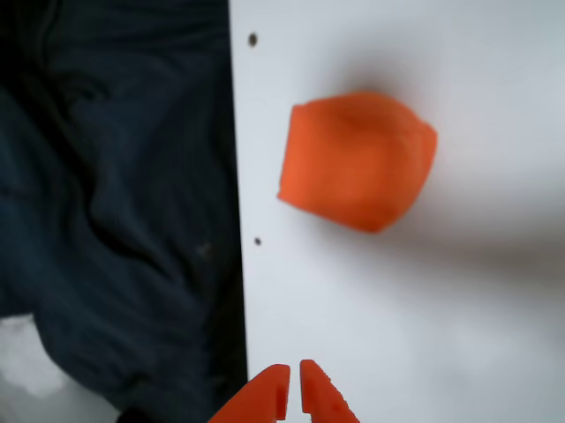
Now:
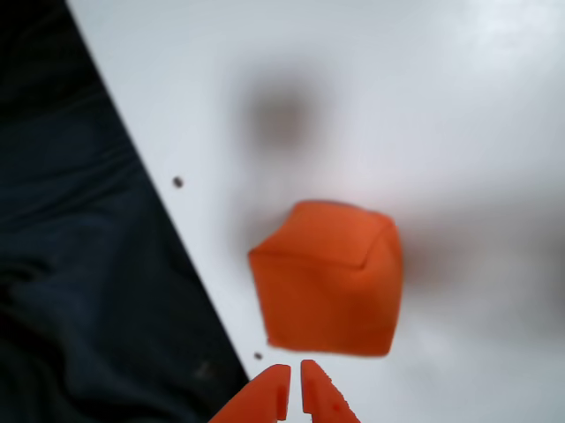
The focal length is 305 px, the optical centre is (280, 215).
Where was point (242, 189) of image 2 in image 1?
[306, 74]
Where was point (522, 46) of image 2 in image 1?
out of view
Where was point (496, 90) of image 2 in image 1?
out of view
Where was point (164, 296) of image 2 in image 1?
[194, 169]
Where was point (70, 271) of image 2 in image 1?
[124, 112]
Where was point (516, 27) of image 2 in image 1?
out of view
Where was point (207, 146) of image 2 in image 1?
[292, 17]
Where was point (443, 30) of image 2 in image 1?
out of view
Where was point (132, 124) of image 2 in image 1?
out of view
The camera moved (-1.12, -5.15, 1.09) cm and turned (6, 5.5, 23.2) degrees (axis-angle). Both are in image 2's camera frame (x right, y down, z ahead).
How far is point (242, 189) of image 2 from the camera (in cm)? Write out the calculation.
In image 1: (306, 74)
Lens distortion: small
Without the rotation = (306, 74) rotated by (-6, -5.5, -23.2) degrees = (228, 117)
Shift in y = 117 - 189 = -72 px
Pixels from centre = 117 - 215 = -98 px
Depth = (focal length · move down - pixels from centre · move ahead) / shift = (305 · (-5.15) - (-98) · 1.09) / (-72) = (-1570.75 - (-106.82)) / (-72) = -1463.93 / (-72) = 20.3 cm
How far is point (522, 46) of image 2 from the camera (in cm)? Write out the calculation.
In image 1: out of view, so can't triangulate
Depth ≈ 13.1 cm
